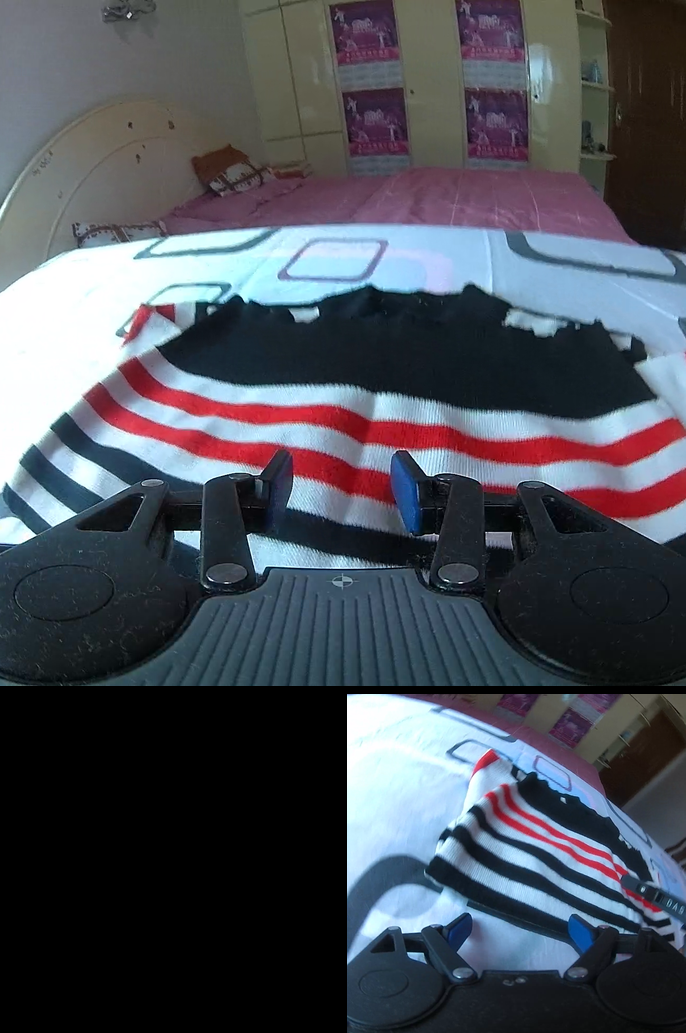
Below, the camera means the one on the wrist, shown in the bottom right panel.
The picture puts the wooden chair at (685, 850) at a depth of 1797 mm.
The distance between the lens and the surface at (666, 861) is 612 mm.
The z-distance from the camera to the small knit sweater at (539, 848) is 214 mm.
